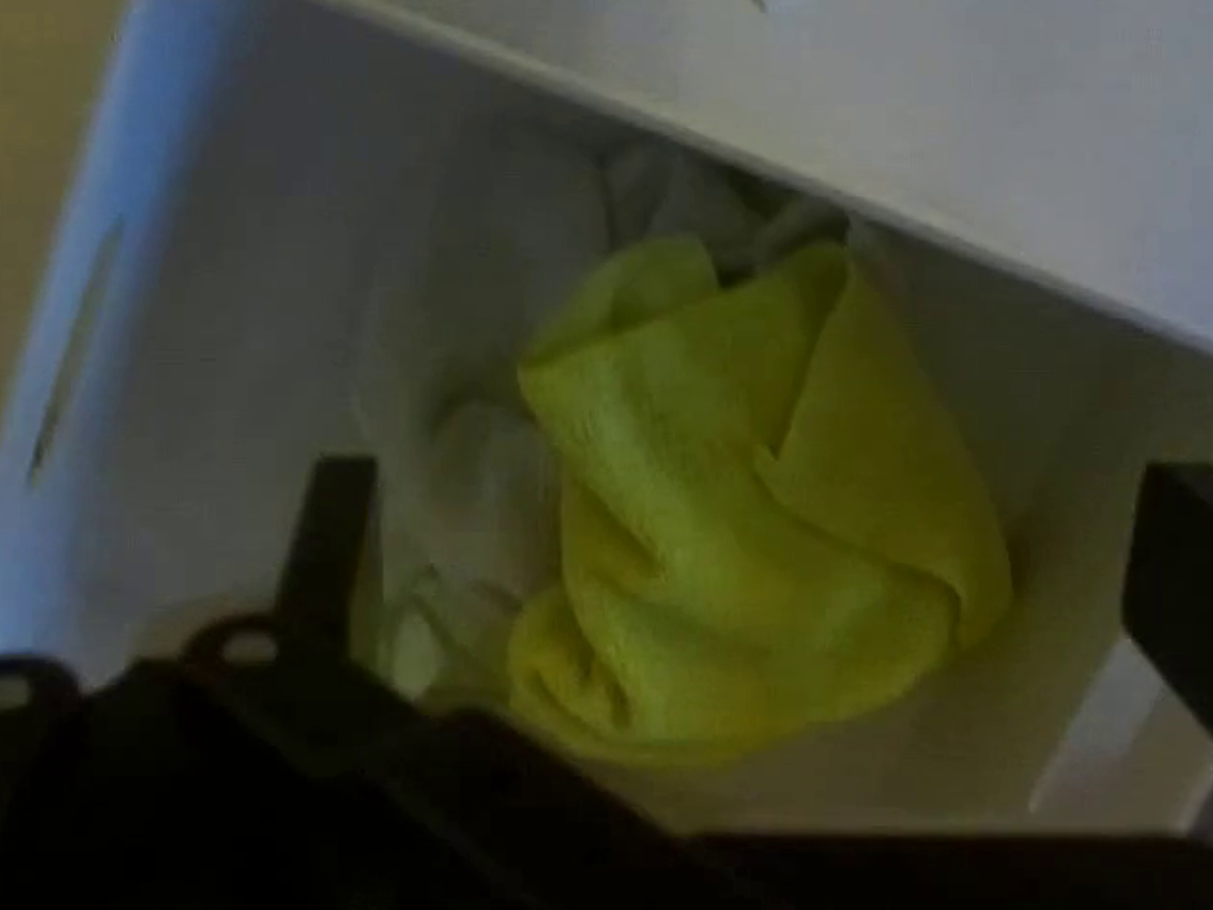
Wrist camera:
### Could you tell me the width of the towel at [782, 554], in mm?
Around 166mm across.

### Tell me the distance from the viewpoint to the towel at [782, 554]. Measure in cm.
Roughly 52.6cm.

